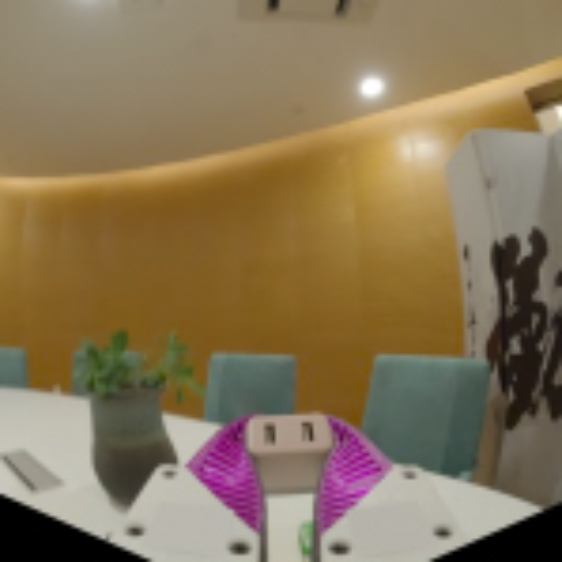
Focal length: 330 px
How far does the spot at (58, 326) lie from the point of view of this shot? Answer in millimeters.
Roughly 2769 millimeters from the viewpoint.
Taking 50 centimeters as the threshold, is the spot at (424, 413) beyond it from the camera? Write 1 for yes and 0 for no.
1
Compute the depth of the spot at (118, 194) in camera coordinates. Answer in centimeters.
Around 307.9 centimeters.
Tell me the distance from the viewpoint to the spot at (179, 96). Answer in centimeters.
About 201.3 centimeters.
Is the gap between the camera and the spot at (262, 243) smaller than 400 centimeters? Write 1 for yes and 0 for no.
1
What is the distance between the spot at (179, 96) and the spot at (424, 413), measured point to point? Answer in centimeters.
It's about 239.1 centimeters.
